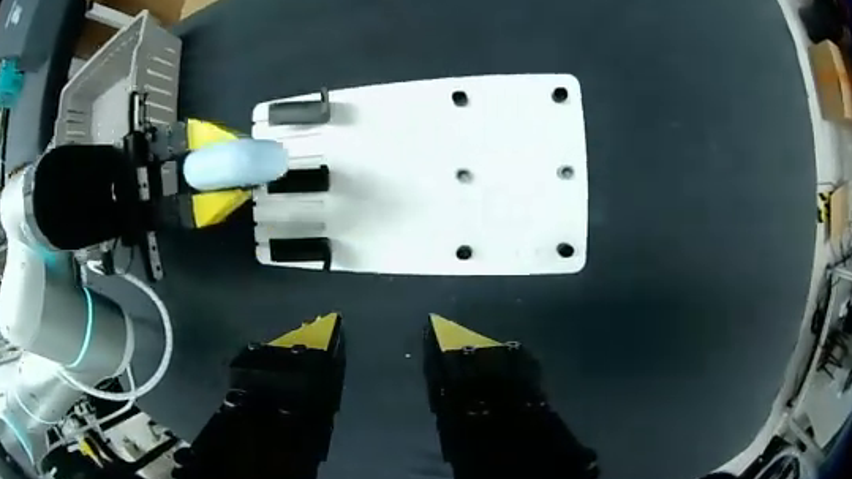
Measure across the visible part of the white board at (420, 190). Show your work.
Physical size ≈ 15.8 cm
Edges: (420, 81), (420, 274)
Apparent size = 274 - 81 = 193 px
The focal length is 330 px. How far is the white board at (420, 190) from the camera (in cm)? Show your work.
Depth = focal length * physical size / apparent size = 330 * 15.8 / 193 = 27.0 cm
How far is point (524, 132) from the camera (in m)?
0.24
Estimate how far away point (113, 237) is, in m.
0.18
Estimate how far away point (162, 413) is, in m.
0.42
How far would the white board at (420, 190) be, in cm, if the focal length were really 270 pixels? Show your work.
Depth = focal length * physical size / apparent size = 270 * 15.8 / 193 = 22.1 cm
